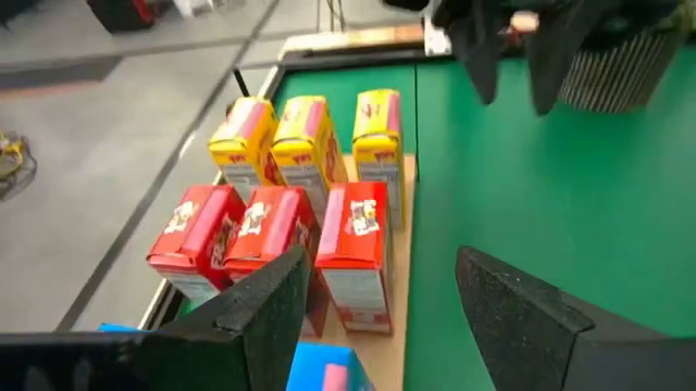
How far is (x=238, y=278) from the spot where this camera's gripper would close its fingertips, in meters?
0.160

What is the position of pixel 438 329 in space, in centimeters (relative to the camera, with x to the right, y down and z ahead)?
(8.6, 12.8, 34.4)

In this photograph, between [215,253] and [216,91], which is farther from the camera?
[216,91]

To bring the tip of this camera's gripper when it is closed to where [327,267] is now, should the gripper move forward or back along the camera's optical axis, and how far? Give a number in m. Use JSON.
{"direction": "forward", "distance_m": 0.111}

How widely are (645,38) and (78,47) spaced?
4651 mm

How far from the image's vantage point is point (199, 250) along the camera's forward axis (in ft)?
0.795

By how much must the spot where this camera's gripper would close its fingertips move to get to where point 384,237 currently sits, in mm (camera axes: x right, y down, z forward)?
(12, 6, 125)

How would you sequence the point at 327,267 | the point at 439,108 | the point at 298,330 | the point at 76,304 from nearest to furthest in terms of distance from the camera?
the point at 298,330
the point at 327,267
the point at 439,108
the point at 76,304

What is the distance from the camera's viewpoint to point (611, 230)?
38.2 centimetres

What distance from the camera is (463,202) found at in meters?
0.441

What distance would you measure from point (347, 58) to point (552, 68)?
0.540 m

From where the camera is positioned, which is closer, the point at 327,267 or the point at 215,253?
the point at 327,267

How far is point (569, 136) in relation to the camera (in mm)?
487

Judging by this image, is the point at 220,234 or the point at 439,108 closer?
the point at 220,234

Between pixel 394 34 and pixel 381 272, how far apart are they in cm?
66.5

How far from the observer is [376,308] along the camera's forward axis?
0.855ft

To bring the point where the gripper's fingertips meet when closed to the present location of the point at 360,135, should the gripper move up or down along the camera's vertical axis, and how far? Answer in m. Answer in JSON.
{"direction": "up", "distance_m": 0.072}

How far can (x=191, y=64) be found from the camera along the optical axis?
290.2 centimetres

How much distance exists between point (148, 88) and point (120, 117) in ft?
1.228

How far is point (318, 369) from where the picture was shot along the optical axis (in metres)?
0.173

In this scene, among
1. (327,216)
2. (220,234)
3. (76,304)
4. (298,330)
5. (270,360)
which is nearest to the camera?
(270,360)

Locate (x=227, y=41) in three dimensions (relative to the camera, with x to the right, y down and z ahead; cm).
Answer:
(-108.5, -138.6, 308.3)

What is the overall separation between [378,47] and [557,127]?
38.9cm

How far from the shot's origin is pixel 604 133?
479mm

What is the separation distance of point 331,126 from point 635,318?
0.338m

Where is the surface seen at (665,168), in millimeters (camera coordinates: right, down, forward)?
(383, -37, 425)

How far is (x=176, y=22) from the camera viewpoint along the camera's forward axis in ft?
11.805
